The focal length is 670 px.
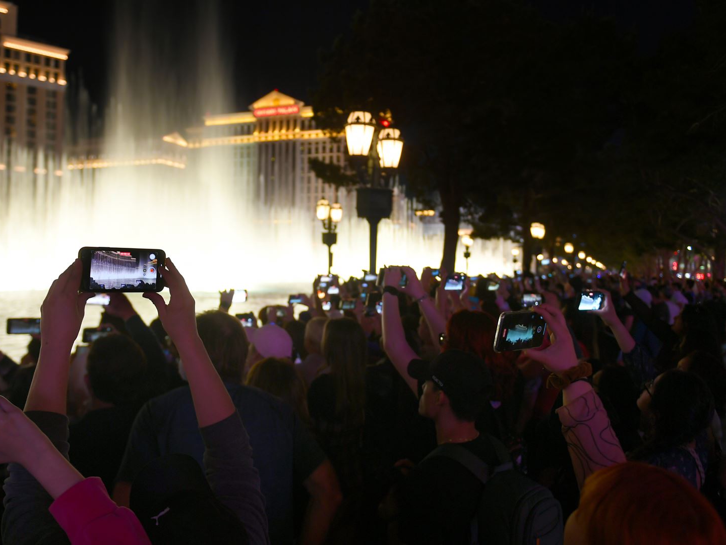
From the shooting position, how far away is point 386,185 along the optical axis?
11973 mm

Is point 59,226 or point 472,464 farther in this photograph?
point 59,226

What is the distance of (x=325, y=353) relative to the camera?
4.17 m

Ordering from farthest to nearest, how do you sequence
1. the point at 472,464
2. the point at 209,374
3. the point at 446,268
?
the point at 446,268, the point at 472,464, the point at 209,374

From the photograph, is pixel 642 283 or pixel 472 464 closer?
pixel 472 464

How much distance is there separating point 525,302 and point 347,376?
277 inches

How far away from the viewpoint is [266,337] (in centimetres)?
519

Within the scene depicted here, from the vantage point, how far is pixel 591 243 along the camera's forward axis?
55682 millimetres

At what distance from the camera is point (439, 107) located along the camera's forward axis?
2364cm

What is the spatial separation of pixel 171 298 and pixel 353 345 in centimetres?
230

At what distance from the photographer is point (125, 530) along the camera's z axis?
1404mm

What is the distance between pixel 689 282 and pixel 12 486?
26904 mm

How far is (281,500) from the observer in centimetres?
307

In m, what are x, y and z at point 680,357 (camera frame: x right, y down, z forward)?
(2.75, 0.73, 5.96)

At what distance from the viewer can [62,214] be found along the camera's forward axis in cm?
3980

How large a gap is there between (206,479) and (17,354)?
13.4 meters

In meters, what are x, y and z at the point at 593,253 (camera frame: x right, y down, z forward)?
(24.43, -2.02, 72.63)

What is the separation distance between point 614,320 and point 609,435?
5.92 feet

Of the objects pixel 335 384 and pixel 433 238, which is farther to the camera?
pixel 433 238

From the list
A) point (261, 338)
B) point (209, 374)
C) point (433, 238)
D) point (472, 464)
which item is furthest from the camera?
point (433, 238)

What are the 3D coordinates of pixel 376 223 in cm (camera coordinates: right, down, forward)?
(20, -73, 997)

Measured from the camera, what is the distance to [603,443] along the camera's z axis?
2685mm

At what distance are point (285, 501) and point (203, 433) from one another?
1222mm
